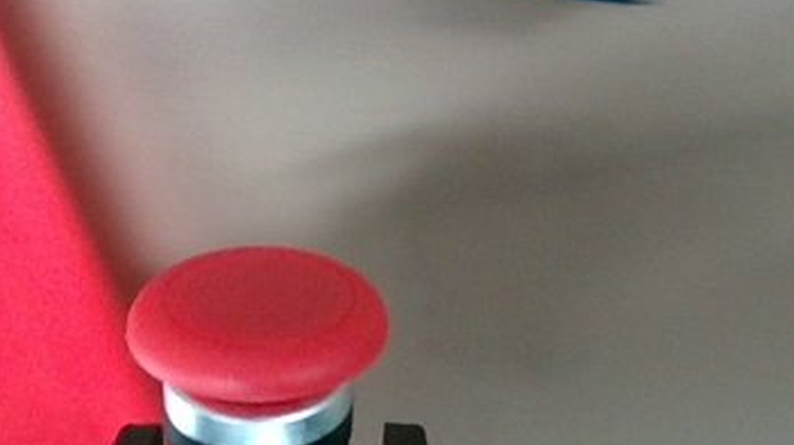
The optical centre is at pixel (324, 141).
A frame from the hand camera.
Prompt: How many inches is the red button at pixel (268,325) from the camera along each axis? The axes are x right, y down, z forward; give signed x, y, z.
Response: (-0.3, 1.1, 5.3)

